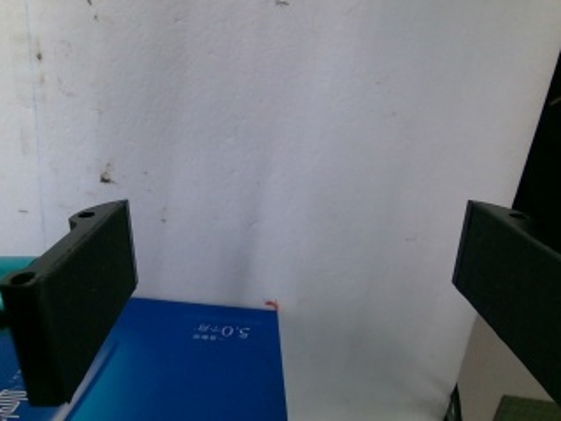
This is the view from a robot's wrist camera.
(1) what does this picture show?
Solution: it shows a gripper's two black fingers open over a marked whitish surface, with a blue printed item at the lower left.
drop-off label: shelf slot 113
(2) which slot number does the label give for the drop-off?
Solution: the label says slot 113.
(3) How far does the camera sit from the spot at pixel [328, 113]?
Solution: 22.6 cm
(4) How far off is the blue box at [179, 369] from whoever took this picture?
Solution: 19.3 cm
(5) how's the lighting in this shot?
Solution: a bit dim and uneven
(6) need distance the blue box at [179, 369] to the spot at pixel [328, 113]
Solution: 16.4 cm
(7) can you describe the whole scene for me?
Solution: two black gripper fingers reach in from the left and right sides in front of a whitish surface with some dark specks and marks. a flat blue item with small pale printing sits at the lower left, with a bit of teal beside it. the right edge has a dark area and something beige below it.
